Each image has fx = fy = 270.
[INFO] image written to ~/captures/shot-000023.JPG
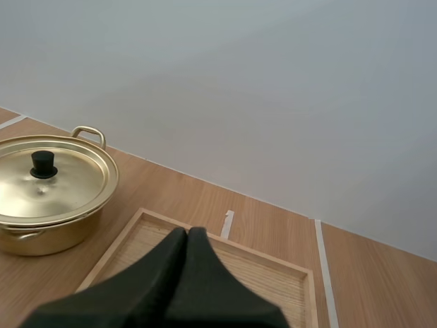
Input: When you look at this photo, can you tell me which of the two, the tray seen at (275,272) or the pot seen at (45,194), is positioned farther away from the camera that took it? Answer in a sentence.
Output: The tray is further away.
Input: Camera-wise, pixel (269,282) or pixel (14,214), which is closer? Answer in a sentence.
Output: That's pixel (14,214).
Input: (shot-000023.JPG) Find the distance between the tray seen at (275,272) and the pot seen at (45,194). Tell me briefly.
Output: 0.305 m
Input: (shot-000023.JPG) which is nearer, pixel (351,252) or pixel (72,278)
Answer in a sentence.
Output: Pixel (72,278) is nearer the lens.
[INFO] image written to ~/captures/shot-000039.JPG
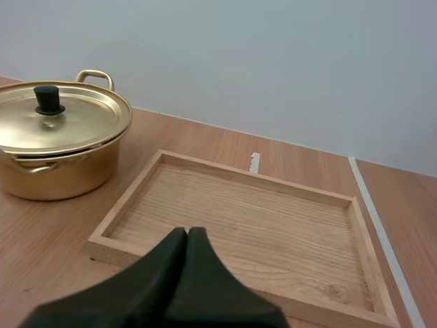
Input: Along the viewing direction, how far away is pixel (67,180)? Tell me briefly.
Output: Maybe 0.275 m.
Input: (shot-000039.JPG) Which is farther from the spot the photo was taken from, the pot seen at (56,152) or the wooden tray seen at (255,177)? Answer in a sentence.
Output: It would be the wooden tray.
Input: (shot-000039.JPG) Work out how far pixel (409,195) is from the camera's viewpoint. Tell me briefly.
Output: Approximately 0.405 m.
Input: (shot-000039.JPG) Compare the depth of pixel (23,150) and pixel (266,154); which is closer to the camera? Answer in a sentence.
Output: The closer one is pixel (23,150).
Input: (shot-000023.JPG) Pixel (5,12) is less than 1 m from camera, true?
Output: Yes
